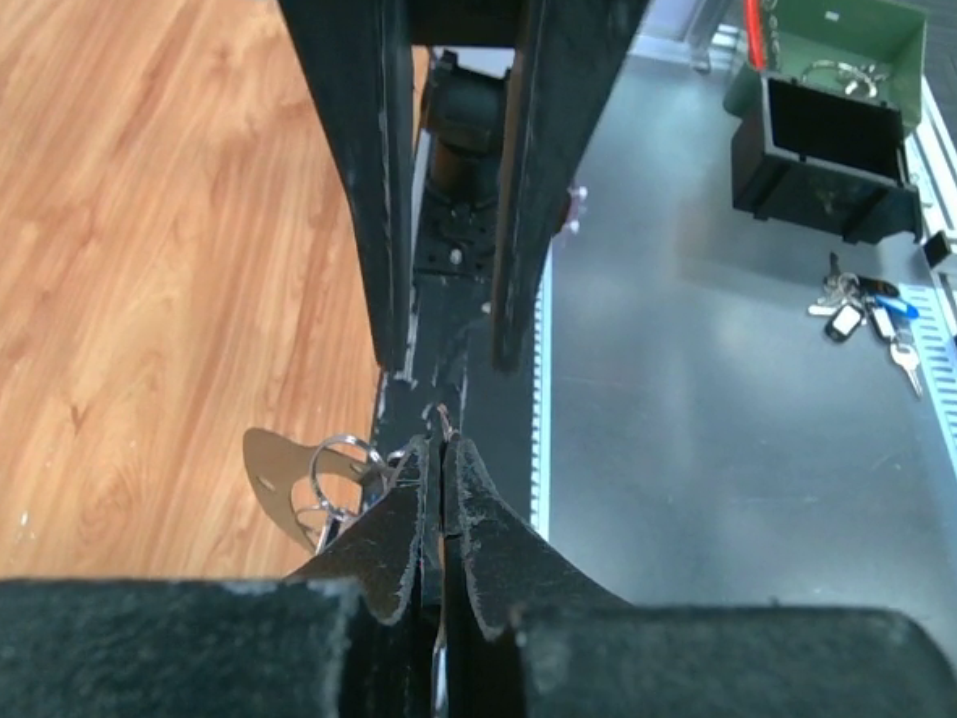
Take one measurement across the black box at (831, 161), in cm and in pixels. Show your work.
Real size ≈ 13.5 cm
Edges: (814, 228), (848, 98)
Size in pixels = √((848 - 814)² + (228 - 98)²) = 134 px
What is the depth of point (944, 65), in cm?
239.2
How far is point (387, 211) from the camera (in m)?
0.130
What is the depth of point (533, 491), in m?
0.501
